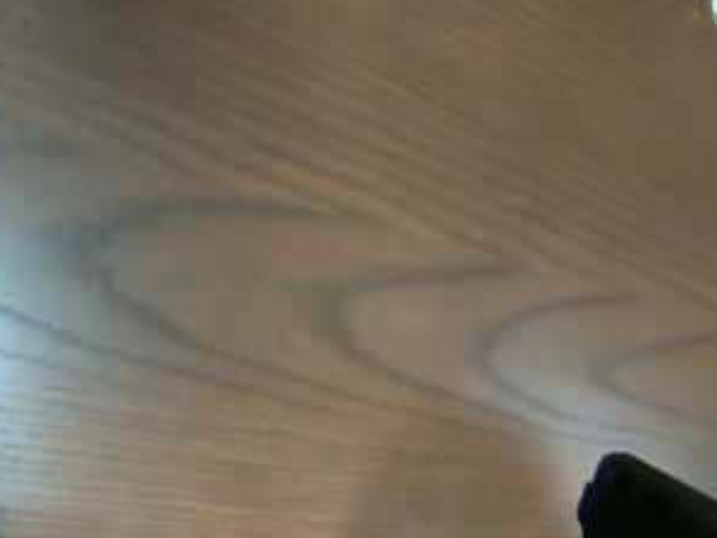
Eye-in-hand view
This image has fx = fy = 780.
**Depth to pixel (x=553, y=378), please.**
Roughly 44.7 centimetres from the viewpoint.

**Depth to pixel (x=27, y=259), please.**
Roughly 25.8 centimetres from the viewpoint.

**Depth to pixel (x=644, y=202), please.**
Roughly 40.5 centimetres from the viewpoint.

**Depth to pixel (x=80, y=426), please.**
Roughly 30.8 centimetres from the viewpoint.

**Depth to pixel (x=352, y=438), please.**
Roughly 39.4 centimetres from the viewpoint.

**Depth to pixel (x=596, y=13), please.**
Roughly 32.8 centimetres from the viewpoint.

